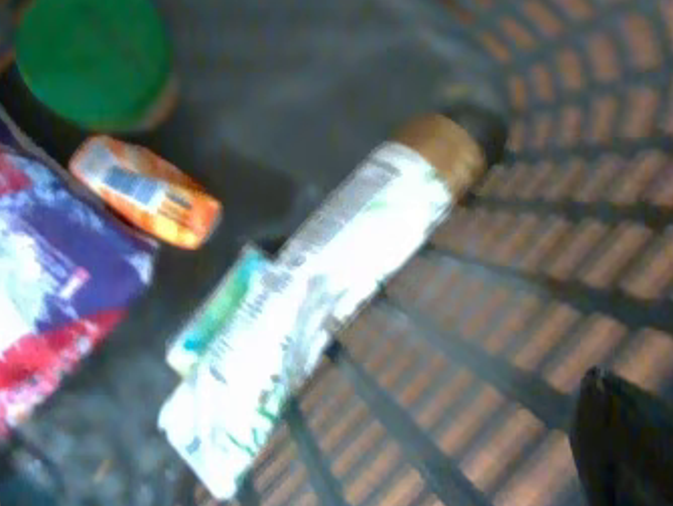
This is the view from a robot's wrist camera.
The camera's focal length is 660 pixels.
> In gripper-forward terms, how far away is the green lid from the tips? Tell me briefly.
About 21.8 cm along the axis.
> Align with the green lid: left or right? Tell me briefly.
Left, judging by the image.
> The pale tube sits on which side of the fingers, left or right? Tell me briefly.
Right, as far as I can tell.
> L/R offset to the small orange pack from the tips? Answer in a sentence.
It's 5.6 cm to the left.
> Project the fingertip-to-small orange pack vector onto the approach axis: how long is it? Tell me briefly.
About 20.8 cm.
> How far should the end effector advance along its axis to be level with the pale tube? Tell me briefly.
About 18.8 cm.
